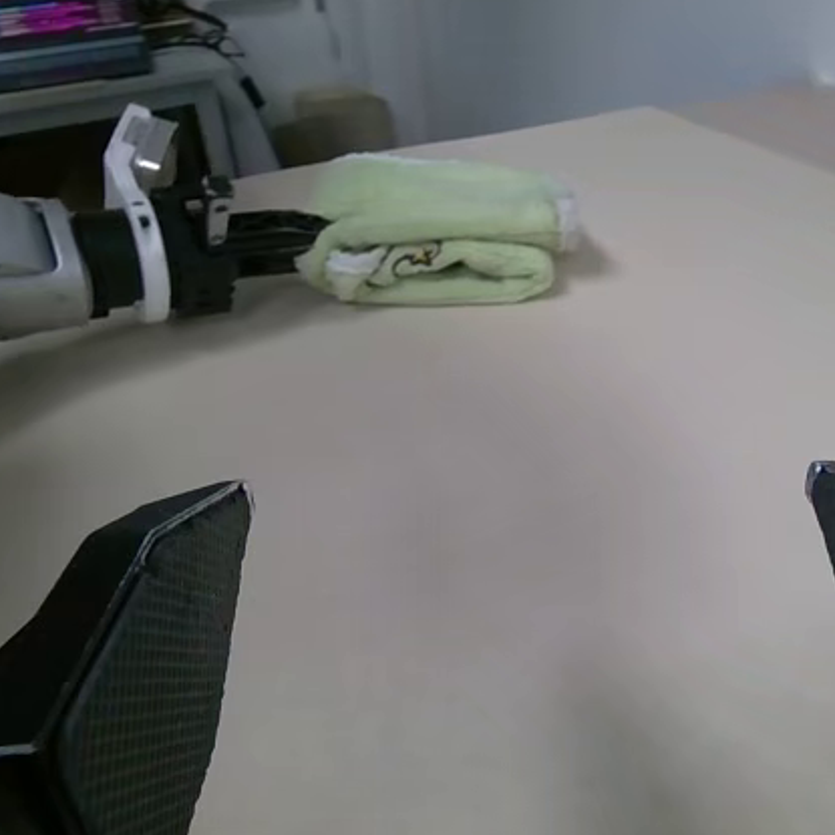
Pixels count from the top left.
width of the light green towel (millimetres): 132
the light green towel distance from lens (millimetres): 425
